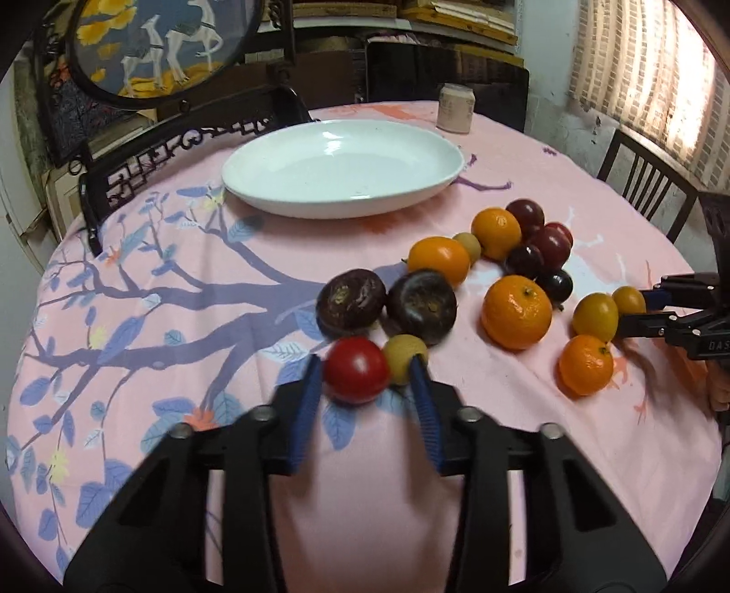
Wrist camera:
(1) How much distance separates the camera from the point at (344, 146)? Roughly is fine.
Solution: 14 in
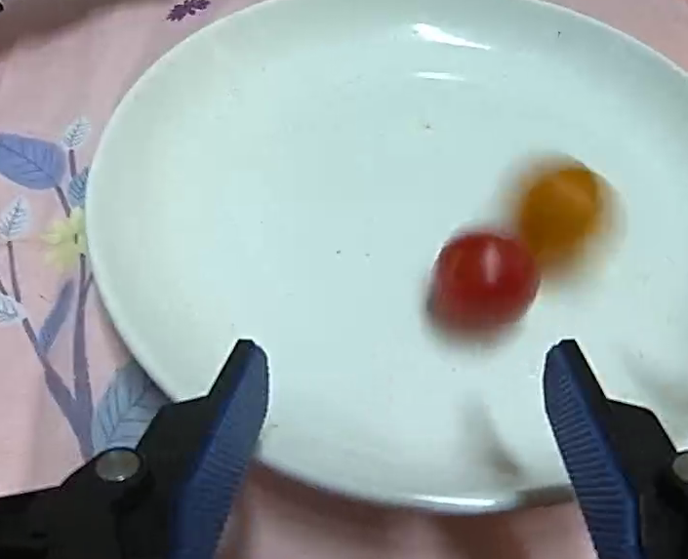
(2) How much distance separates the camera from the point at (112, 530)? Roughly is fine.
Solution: 3 in
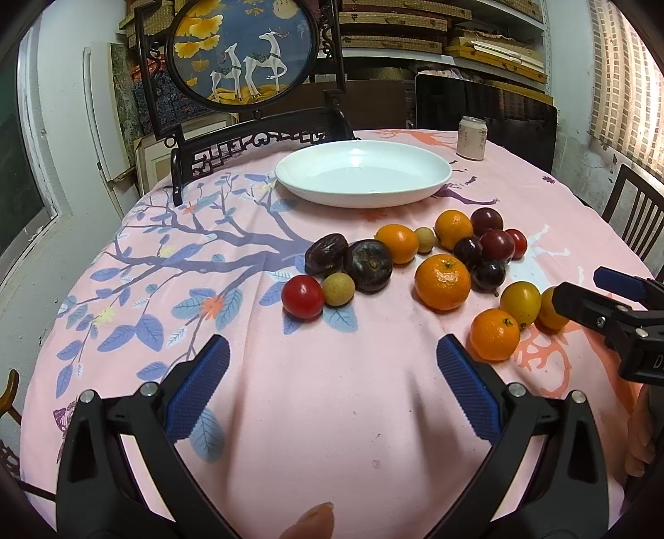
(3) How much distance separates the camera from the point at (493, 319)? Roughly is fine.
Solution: 6 in
